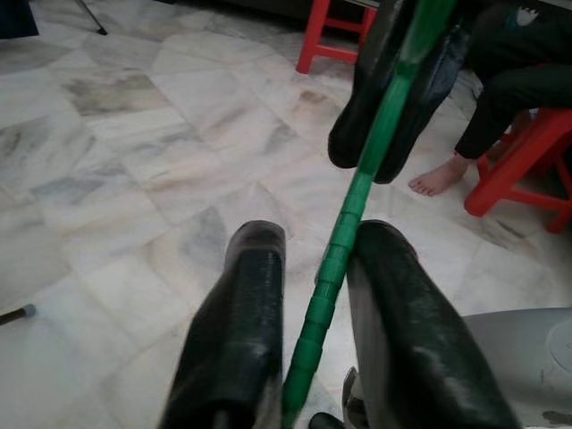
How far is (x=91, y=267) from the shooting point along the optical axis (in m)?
0.930

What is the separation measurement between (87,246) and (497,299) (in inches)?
45.43

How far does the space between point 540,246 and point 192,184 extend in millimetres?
1154

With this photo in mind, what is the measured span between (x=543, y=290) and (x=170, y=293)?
3.541 feet

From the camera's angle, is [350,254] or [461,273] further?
[461,273]

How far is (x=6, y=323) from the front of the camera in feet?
2.724

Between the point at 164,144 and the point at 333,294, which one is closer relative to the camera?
the point at 333,294

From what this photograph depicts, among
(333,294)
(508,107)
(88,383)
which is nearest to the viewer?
(333,294)

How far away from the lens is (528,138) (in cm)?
105.6

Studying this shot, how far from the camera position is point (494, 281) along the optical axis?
107.0cm

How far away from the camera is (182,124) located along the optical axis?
1.306m

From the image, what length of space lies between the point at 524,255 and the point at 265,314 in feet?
4.368

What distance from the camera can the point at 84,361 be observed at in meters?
0.801

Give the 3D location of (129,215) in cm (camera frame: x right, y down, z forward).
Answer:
(-46.1, 0.5, 103.7)

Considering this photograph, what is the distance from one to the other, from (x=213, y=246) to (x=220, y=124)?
53.0 cm

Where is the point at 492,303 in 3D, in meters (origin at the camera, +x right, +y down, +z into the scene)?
(0.579, 0.253, 1.017)

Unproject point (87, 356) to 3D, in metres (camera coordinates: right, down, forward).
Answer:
(-0.456, 0.320, 0.808)

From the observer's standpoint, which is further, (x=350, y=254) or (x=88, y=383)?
(x=88, y=383)

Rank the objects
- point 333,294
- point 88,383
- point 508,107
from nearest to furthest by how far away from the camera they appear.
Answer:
point 333,294, point 88,383, point 508,107

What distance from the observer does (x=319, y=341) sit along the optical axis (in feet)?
0.273

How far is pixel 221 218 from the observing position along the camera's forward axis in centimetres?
107.4

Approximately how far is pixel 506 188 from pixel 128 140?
4.135 feet

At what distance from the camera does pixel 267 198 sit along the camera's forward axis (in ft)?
3.755
